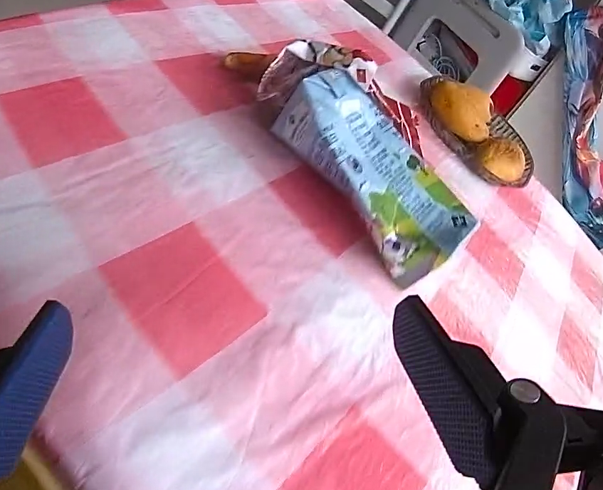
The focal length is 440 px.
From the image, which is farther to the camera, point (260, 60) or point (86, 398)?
point (260, 60)

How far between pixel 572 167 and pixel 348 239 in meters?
1.084

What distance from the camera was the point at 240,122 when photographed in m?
0.269

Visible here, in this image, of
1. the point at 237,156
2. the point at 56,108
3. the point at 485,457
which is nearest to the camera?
the point at 485,457

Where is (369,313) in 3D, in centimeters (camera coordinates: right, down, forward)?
(3.7, 3.7, 23.2)

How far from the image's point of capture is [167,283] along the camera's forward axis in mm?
184

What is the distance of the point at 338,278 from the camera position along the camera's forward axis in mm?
236

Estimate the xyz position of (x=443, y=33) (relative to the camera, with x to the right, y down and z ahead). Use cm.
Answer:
(43.5, -59.5, 112.7)

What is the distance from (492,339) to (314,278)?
137 millimetres

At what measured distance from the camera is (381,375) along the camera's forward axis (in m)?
0.211

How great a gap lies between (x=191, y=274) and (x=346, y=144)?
4.26 inches

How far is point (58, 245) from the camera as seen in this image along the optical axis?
0.540 feet

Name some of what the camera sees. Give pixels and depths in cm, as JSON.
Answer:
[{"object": "pink checked tablecloth", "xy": [176, 279], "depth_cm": 18.7}]

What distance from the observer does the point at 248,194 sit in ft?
0.780

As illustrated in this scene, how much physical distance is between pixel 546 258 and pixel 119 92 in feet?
1.256

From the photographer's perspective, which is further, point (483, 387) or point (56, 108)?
point (56, 108)

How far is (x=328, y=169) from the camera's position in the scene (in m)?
0.239

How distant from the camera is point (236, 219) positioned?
224 mm
